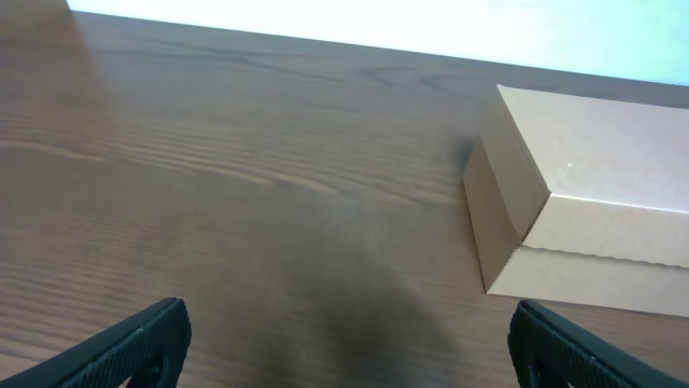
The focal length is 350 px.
| the box at pixel (577, 174) depth along approach from the gripper tips | 11.4 centimeters |
| side shift to align with the box at pixel (577, 174) | right: 13.3 centimeters |
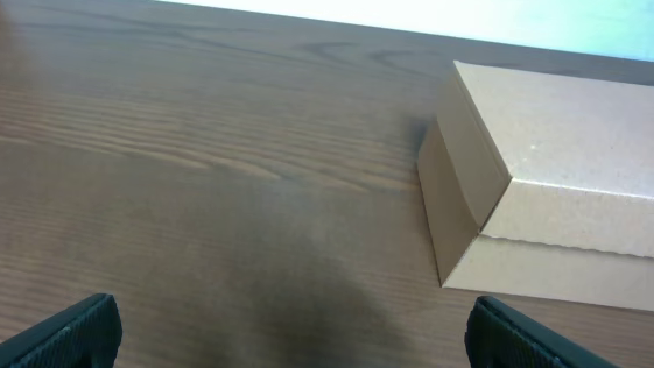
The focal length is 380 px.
| the box at pixel (540, 160) depth along approach from the gripper tips | 11.2 centimeters |
| side shift to align with the box at pixel (540, 160) | right: 13.1 centimeters |
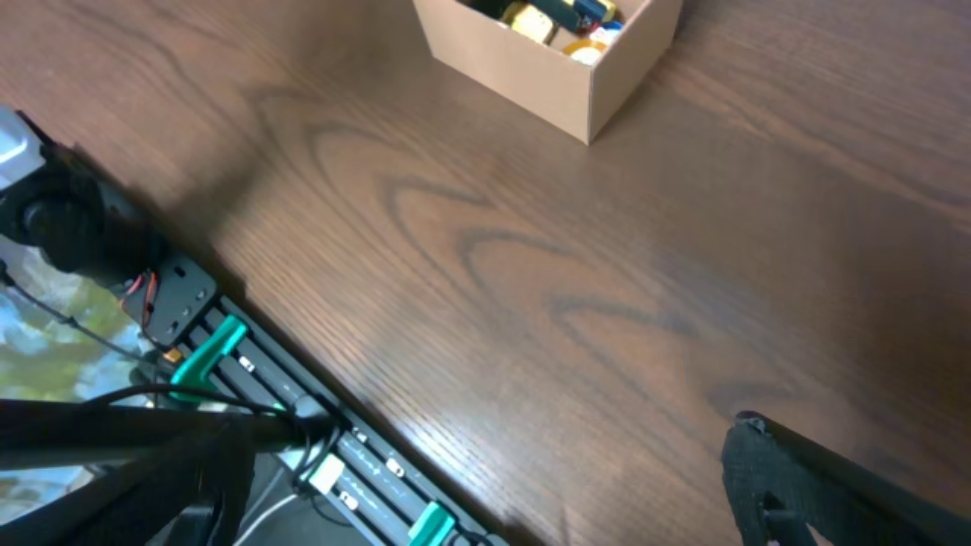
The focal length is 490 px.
| the box at pixel (571, 91) depth along approach from the gripper tips | 34.3 centimeters |
| side shift to align with the box at pixel (571, 91) | right: 6.9 centimeters |
